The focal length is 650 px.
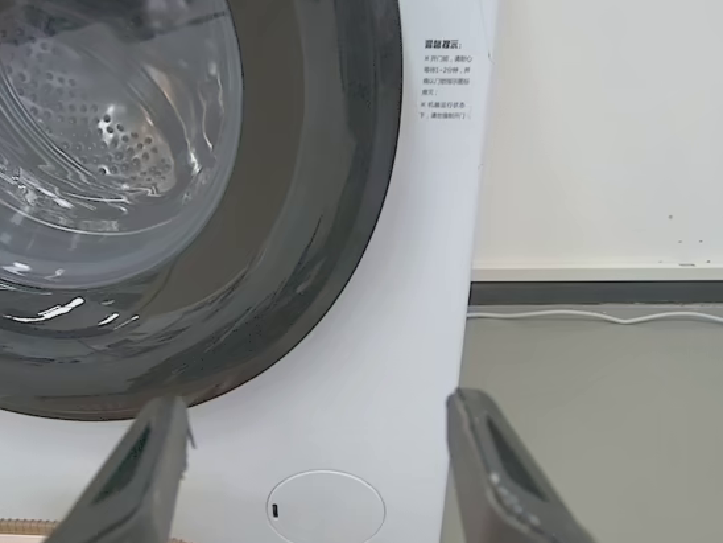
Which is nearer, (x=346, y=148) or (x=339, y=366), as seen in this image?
(x=346, y=148)

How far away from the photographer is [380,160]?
1.326ft

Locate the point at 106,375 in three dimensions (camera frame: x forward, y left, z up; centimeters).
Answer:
(47.8, 19.8, -8.0)

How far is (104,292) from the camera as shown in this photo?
467 millimetres

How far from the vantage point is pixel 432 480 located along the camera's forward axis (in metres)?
0.581

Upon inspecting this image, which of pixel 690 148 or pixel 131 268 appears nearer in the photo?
pixel 131 268

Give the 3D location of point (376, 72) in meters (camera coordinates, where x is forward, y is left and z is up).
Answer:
(0.386, -0.007, 0.112)

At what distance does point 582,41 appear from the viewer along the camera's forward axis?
99.6 cm

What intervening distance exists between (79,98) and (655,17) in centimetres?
83.3

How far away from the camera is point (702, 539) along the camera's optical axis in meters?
0.690

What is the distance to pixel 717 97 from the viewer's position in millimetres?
1032

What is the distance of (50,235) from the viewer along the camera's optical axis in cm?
47.8

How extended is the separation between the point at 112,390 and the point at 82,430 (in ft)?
0.330

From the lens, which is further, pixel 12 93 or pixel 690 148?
pixel 690 148

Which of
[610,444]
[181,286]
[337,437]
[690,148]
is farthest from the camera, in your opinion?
[690,148]

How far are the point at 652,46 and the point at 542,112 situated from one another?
0.169 metres

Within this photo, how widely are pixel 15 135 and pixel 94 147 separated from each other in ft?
0.197

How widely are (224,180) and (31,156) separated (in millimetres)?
164

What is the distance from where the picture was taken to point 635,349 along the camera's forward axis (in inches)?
41.43

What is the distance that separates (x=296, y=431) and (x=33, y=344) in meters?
0.227

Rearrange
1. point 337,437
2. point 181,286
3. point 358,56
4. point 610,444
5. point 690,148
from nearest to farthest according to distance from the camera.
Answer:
point 358,56 < point 181,286 < point 337,437 < point 610,444 < point 690,148

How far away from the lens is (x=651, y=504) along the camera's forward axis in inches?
29.01

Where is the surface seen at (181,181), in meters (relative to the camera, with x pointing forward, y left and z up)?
(0.472, 0.132, 0.065)
